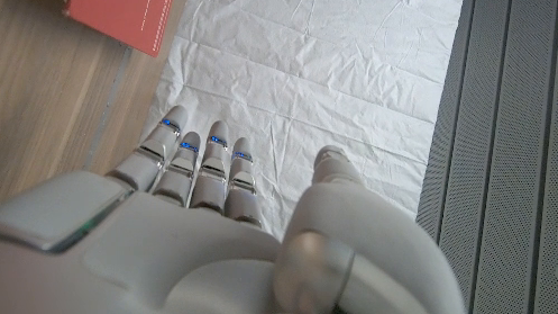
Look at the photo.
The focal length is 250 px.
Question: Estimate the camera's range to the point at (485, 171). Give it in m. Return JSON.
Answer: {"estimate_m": 1.5}

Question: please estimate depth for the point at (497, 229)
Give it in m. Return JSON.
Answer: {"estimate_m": 1.3}

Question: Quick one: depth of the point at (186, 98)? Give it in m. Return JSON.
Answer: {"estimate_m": 0.6}

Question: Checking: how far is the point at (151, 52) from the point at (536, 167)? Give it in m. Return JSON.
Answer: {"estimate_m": 1.6}

